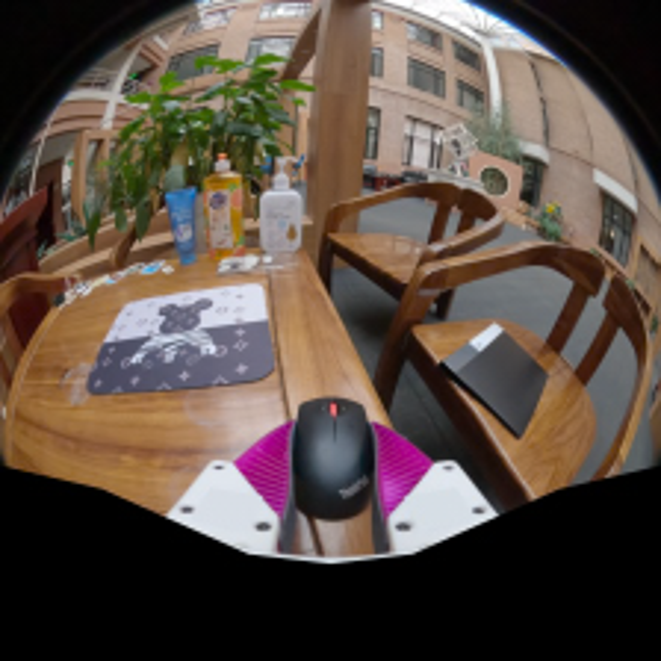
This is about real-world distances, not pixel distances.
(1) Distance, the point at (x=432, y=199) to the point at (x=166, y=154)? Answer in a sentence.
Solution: The distance of the point at (x=432, y=199) from the point at (x=166, y=154) is about 49.9in.
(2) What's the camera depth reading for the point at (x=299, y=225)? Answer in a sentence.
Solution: Looking through the camera, the point at (x=299, y=225) is about 19.1in away.
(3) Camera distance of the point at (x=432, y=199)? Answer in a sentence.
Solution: The point at (x=432, y=199) is at a depth of 46.4in.
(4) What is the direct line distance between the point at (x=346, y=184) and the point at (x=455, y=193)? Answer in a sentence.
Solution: From the point at (x=346, y=184) to the point at (x=455, y=193) it is 27.2in.
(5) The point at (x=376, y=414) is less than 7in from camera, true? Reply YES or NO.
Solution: NO.
